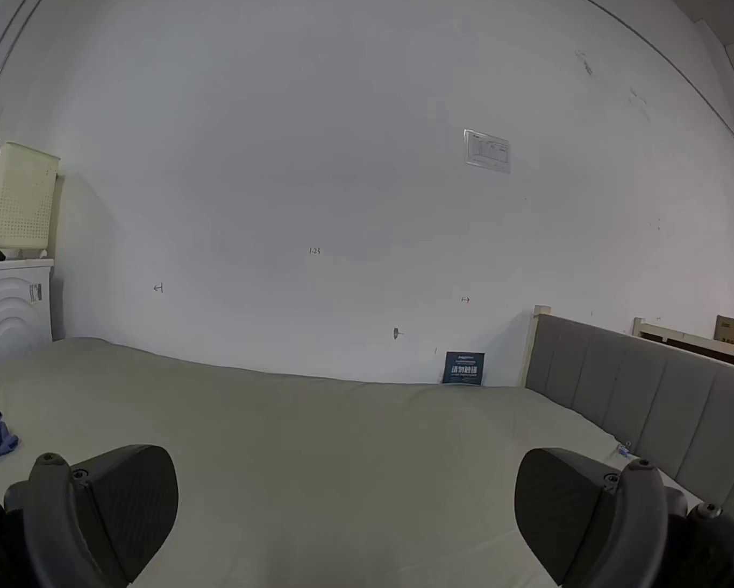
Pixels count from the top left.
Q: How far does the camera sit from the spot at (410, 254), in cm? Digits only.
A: 114.6
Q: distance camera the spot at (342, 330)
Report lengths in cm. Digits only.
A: 113.7
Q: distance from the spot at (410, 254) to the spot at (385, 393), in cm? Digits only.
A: 51.7
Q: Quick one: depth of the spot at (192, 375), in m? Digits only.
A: 0.891
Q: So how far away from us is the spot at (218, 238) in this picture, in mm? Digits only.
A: 1063
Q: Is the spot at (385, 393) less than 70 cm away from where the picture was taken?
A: No
